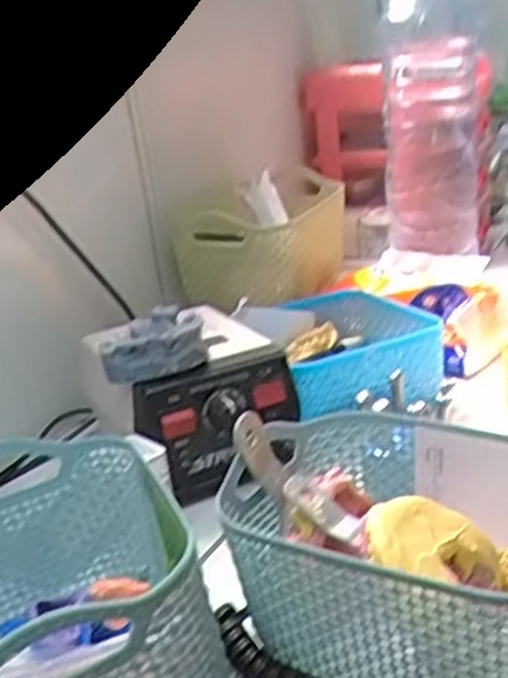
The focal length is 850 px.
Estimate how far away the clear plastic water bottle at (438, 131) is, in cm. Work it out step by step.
Endpoints: (432, 39), (436, 255)
Real size: about 20.0 cm
Size in pixels = sqrt((436 - 432)^2 + (255 - 39)^2) = 216 px
Depth = focal length * real size / size in pixels = 850 * 20.0 / 216 = 78.7 cm
